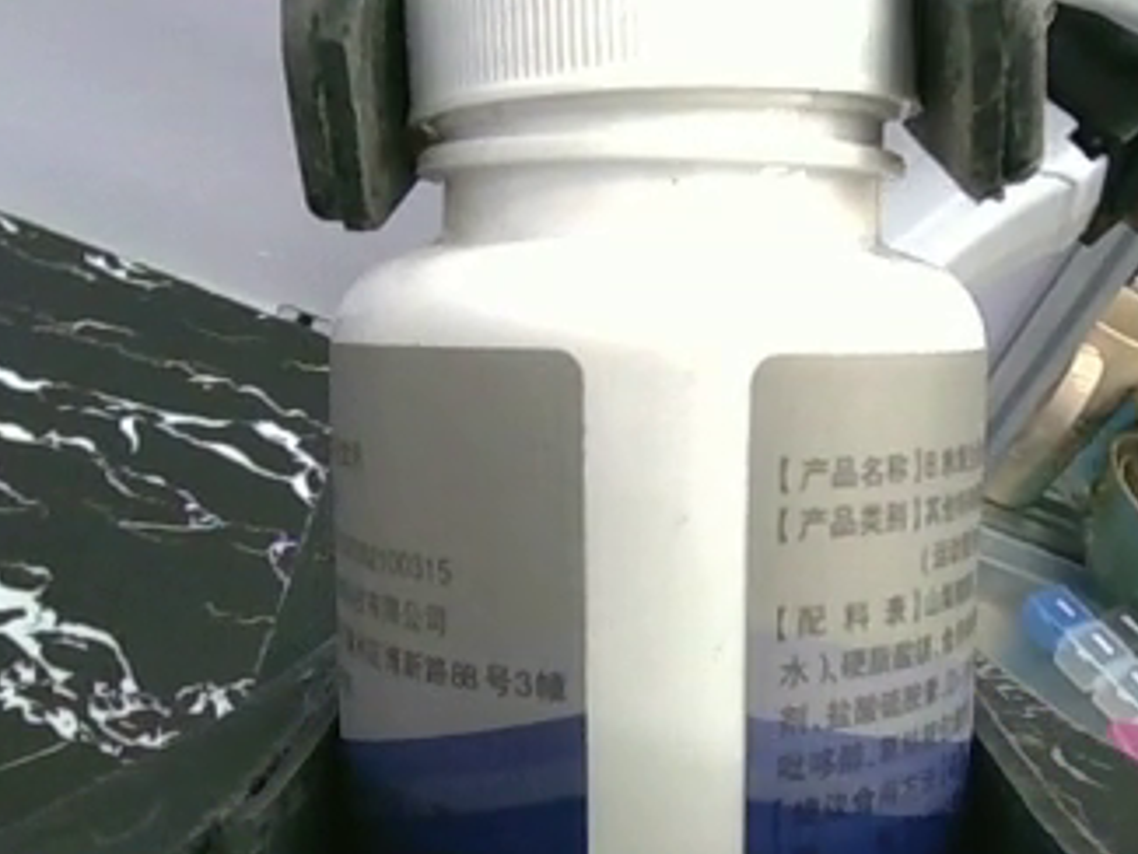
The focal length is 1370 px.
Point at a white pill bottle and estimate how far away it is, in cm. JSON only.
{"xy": [660, 565], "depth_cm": 8.6}
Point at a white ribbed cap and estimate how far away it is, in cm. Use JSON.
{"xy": [660, 5], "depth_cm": 8.6}
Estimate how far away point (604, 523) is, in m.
0.085
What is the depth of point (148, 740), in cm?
45.7
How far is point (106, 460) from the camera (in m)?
0.550
